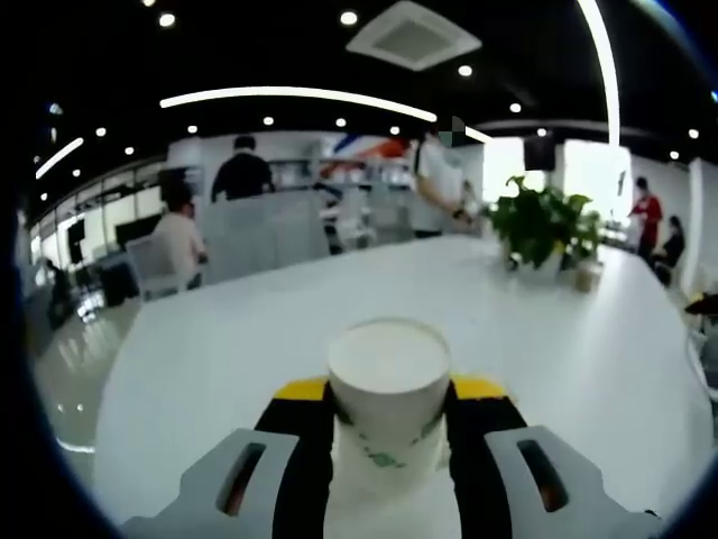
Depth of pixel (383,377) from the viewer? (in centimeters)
8.3 centimeters
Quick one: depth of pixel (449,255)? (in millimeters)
879 millimeters
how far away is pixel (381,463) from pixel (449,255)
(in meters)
0.847 meters
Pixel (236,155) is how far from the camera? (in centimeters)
163.7 centimeters
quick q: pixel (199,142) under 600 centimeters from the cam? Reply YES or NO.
YES
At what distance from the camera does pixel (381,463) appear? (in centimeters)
8.7 centimeters
